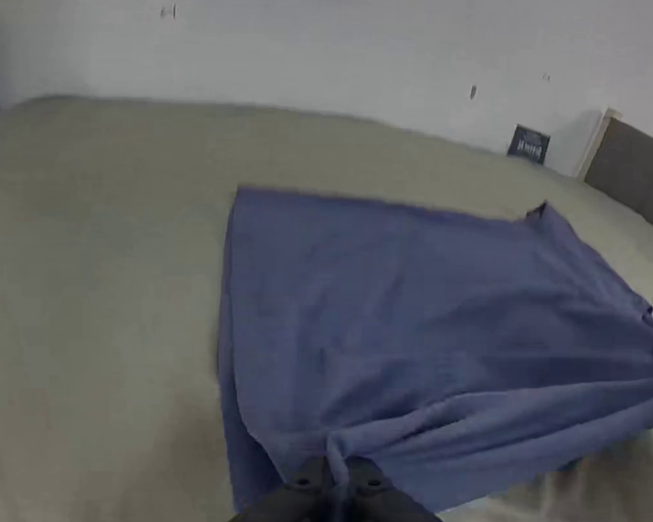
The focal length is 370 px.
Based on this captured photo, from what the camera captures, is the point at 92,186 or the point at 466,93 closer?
the point at 92,186

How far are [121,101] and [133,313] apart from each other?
91.2 cm

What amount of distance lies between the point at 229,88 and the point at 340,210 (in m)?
0.784

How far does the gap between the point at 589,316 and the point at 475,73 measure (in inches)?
39.51

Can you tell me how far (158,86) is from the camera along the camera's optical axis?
38.18 inches

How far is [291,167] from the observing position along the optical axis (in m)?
0.588

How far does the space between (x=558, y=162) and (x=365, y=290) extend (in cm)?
137.2

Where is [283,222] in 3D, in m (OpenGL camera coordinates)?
(-0.047, 0.042, -0.400)

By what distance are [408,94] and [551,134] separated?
613 mm

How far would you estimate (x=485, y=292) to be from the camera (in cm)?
36.7

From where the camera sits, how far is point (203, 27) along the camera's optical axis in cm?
90.1

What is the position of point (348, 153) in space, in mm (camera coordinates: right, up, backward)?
(43, 215, -721)

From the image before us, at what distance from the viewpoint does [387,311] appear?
308 millimetres

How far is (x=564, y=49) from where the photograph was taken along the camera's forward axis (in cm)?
101.4

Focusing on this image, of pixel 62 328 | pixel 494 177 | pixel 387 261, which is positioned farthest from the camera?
pixel 494 177

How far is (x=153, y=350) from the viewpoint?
240 millimetres

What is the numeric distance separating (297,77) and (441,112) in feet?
1.577

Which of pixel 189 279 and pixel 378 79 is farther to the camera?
pixel 378 79

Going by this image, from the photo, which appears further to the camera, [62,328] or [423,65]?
[423,65]

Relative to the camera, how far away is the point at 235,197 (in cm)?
43.9

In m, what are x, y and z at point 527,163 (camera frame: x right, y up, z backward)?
(0.712, 0.368, -1.177)

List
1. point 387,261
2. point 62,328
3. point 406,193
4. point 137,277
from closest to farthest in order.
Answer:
1. point 62,328
2. point 137,277
3. point 387,261
4. point 406,193

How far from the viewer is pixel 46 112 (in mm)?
734
